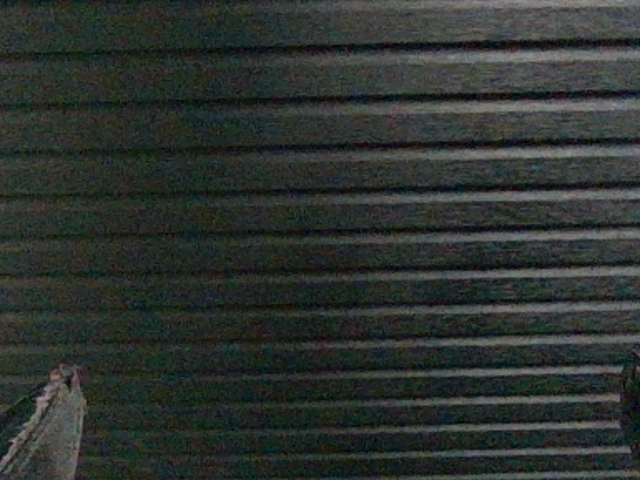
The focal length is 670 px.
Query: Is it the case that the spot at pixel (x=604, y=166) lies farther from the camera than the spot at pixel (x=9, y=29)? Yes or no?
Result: Yes
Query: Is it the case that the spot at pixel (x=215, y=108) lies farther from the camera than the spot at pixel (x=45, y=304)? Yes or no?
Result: No
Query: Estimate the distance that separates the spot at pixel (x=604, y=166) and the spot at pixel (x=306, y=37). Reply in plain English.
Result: The Euclidean distance from the spot at pixel (x=604, y=166) to the spot at pixel (x=306, y=37) measures 14.9 cm.
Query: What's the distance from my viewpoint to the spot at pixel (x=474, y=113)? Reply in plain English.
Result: The spot at pixel (x=474, y=113) sits 29.1 cm from the camera.
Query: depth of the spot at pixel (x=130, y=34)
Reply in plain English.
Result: The camera sees the spot at pixel (x=130, y=34) at a depth of 26.1 cm.
